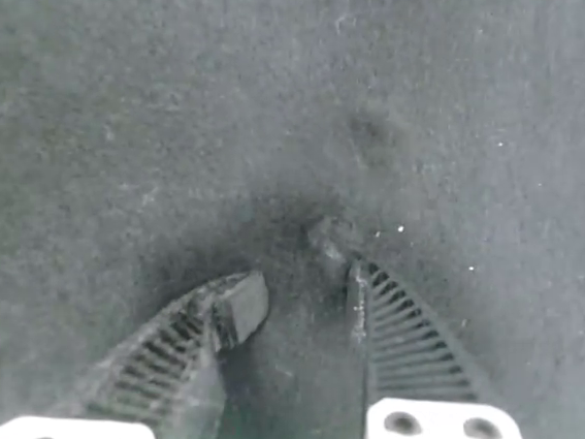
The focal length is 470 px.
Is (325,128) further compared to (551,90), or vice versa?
(551,90)

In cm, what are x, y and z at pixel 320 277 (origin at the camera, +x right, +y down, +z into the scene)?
(0.6, 1.4, 11.0)

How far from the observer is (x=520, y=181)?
0.127 m

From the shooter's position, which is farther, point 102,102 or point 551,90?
point 551,90

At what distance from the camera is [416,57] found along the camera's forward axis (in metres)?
0.112

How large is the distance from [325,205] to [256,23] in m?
0.042

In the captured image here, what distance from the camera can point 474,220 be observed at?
0.404 ft

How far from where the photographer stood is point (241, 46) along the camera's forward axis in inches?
3.85

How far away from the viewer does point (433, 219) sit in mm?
119

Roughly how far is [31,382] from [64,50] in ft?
0.211

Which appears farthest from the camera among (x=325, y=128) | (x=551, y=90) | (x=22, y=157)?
(x=551, y=90)

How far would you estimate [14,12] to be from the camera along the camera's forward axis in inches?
3.26

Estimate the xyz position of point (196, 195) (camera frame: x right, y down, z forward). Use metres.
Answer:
(-0.020, -0.005, 0.098)

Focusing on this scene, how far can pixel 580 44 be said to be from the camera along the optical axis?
12.8cm

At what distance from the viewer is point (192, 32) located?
0.094 m

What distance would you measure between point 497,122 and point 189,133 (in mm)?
79

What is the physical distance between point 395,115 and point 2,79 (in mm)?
82

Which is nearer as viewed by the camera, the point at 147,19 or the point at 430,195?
the point at 147,19

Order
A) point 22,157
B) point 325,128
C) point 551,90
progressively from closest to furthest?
point 22,157 → point 325,128 → point 551,90

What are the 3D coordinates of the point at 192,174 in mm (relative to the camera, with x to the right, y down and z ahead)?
(-21, -9, 97)

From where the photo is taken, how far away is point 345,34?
10.5 centimetres

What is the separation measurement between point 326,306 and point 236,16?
6.7 centimetres
